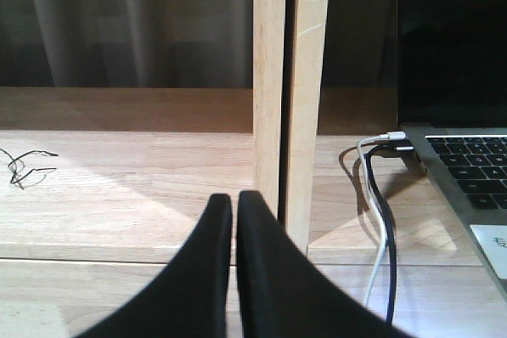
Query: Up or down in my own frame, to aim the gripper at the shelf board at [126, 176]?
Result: Down.
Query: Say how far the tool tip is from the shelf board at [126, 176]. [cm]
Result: ~30.7 centimetres.
